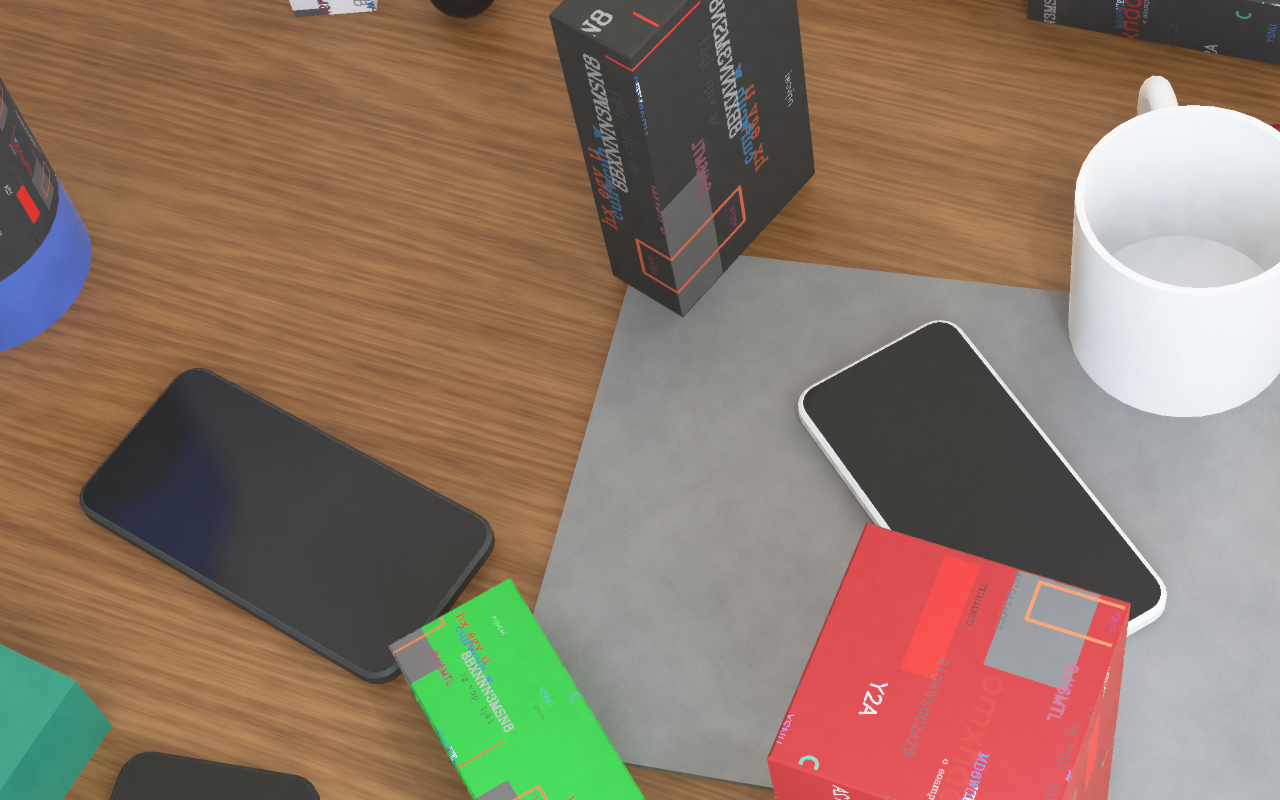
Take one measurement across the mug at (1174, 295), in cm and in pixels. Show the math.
Physical size ≈ 12.1 cm
Edges: (1174, 93), (1174, 416)
Size in pixels = 416 − 93 = 323 px
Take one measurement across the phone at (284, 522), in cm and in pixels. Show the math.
Physical size ≈ 7.8 cm
Edges: (237, 605), (334, 438)
Size in pixels = √((334 − 237)² + (605 − 438)²) = 193 px
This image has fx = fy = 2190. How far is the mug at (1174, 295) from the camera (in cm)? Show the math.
Distance from the camera = focal length × physical size ÷ size in pixels = 2190 × 12.1 ÷ 323 = 82.0 cm
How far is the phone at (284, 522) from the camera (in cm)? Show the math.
Distance from the camera = focal length × physical size ÷ size in pixels = 2190 × 7.8 ÷ 193 = 88.5 cm
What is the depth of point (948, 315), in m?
0.870
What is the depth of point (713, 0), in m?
0.779
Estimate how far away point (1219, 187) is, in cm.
83.9
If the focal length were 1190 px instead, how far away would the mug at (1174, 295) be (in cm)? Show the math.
Distance from the camera = focal length × physical size ÷ size in pixels = 1190 × 12.1 ÷ 323 = 44.6 cm
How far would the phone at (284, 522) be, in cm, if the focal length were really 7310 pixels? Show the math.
Distance from the camera = focal length × physical size ÷ size in pixels = 7310 × 7.8 ÷ 193 = 295.4 cm
